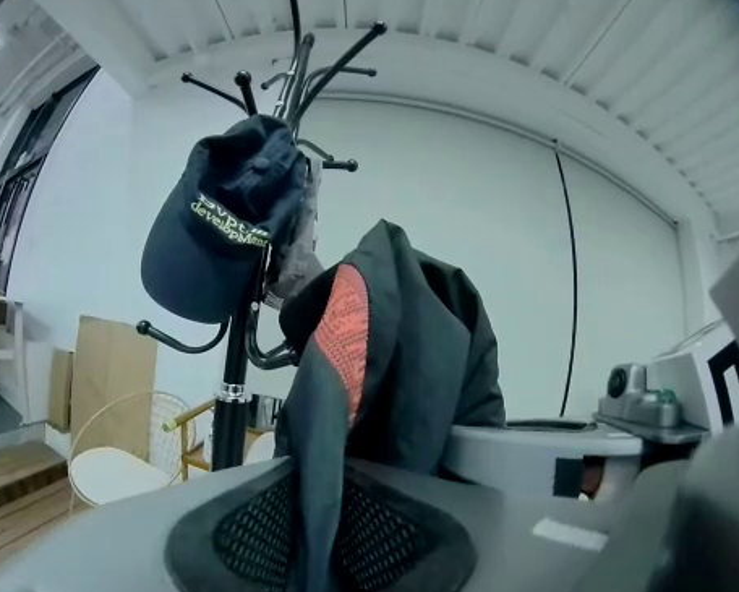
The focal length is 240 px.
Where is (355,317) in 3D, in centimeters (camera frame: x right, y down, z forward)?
(-0.5, 0.9, 10.0)

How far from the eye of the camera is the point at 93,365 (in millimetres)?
718

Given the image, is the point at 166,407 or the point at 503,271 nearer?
the point at 166,407

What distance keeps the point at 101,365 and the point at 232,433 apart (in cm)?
123.8

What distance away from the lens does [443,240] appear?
4.135 ft

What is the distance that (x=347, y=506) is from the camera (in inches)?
2.90

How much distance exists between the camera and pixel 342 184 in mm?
1272

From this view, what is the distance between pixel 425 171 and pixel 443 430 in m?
1.46

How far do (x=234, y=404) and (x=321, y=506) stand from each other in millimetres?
266

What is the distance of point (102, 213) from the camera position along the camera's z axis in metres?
0.91

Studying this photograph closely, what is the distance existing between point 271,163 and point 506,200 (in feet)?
4.85

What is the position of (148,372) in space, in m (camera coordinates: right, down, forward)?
(-0.988, 0.317, 0.780)

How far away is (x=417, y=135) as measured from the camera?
4.544 feet

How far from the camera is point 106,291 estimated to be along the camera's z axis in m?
0.83

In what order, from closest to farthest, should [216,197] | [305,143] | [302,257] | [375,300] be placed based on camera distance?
[375,300] < [216,197] < [302,257] < [305,143]

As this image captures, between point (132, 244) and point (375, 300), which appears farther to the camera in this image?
point (132, 244)

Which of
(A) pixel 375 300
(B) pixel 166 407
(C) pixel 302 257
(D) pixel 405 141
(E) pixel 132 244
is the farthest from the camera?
(D) pixel 405 141

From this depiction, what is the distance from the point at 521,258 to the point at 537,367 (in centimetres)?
57.4

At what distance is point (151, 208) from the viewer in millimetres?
947

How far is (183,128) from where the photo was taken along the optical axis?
106.2cm

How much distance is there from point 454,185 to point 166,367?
5.615ft

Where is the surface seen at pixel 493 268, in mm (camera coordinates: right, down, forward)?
(640, -152, 1265)

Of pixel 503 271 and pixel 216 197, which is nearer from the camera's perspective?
pixel 216 197
